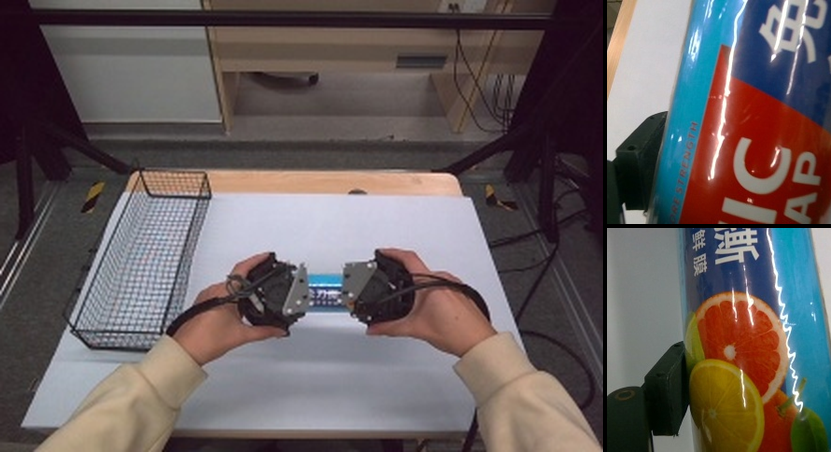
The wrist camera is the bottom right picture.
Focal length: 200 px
1. If I drew a straight line from the surface at [791, 272] to the surface at [724, 296], how long would it be? (in centimetres)
2.3 centimeters
2. Compare the depth of the surface at [657, 305] and the box at [751, 358]. Which is farther?
the surface at [657, 305]
3. Please report the distance between the lens and the surface at [791, 272]. (in centimetres)
6.4 centimeters
4. What is the depth value of the surface at [756, 354]? (in centimetres)
6.1 centimeters
